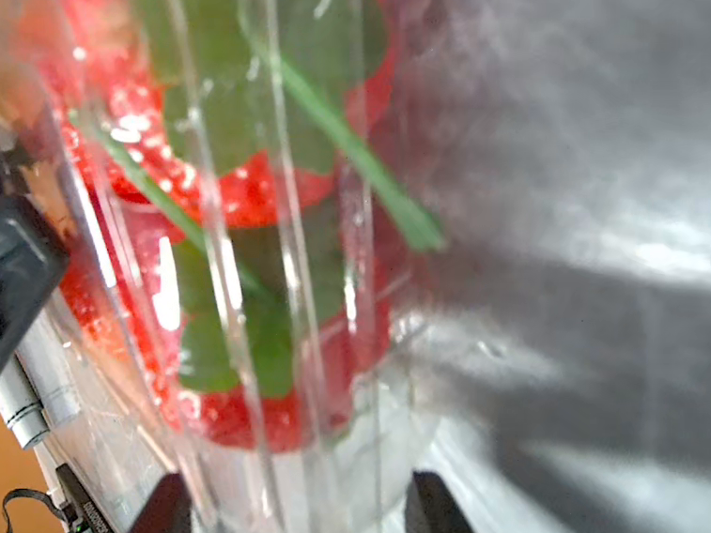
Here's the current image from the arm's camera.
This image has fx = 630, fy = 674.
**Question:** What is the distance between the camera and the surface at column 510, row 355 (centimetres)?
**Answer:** About 9 cm

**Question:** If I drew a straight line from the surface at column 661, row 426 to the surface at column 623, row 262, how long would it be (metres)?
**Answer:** About 0.02 m

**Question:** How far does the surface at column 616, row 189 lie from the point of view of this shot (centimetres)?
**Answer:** About 7 cm

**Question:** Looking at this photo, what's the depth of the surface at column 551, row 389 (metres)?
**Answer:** About 0.09 m

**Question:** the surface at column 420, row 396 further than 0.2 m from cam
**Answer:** No

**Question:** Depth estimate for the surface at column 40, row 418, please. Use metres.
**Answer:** About 0.57 m

